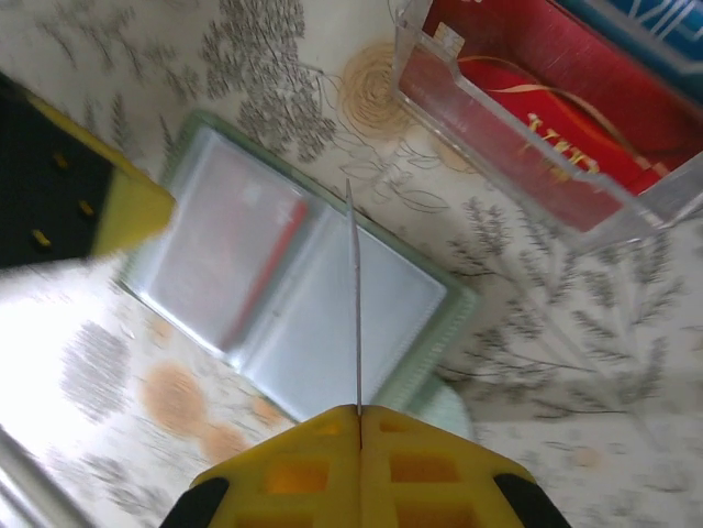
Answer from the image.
Is point (593, 168) or point (368, 382) the nearer one? Answer in JSON. Answer: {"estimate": "point (593, 168)"}
How far into the scene is point (508, 370), counting from the camera? Measure in millimeters. A rough figure will do. Answer in JSON. Answer: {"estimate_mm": 181}
At what distance from the camera does point (169, 168) appear? Measure in millimeters. A rough figure will do. Answer in JSON. Answer: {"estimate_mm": 216}
How far are point (508, 370) and point (401, 307) from each other? Measure in millimeters. A rough figure will do. Answer in JSON. Answer: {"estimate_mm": 52}
